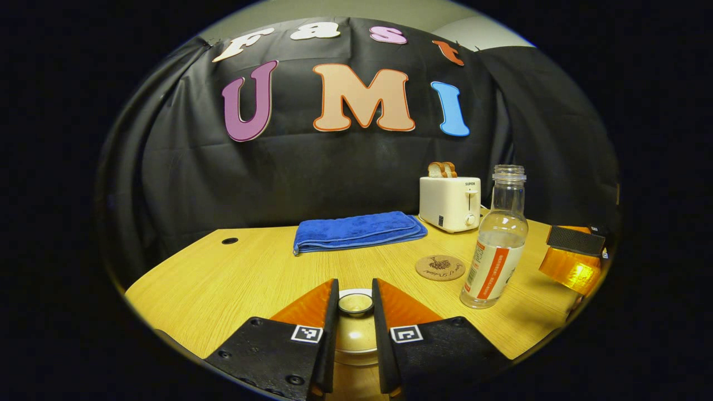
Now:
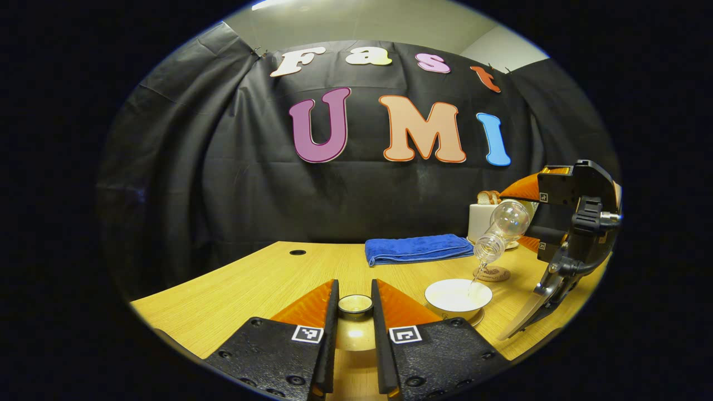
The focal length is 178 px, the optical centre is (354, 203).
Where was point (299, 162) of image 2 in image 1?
[229, 142]
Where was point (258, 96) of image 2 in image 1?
[197, 82]
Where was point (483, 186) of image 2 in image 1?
[436, 157]
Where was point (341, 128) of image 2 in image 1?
[266, 100]
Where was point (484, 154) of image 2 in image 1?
[438, 123]
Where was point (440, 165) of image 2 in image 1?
[384, 134]
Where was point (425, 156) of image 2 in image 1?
[365, 124]
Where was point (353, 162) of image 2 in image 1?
[282, 137]
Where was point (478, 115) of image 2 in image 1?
[432, 83]
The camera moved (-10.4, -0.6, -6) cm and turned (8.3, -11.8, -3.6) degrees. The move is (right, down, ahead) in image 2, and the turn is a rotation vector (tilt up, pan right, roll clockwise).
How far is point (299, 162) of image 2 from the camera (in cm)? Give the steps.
Match in image 1: (229, 142)
Lens distortion: too large to triangulate
Depth by eye ~ 65.3 cm
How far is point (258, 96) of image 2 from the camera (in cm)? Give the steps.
Match in image 1: (197, 82)
Lens distortion: too large to triangulate
Depth by eye ~ 58.9 cm
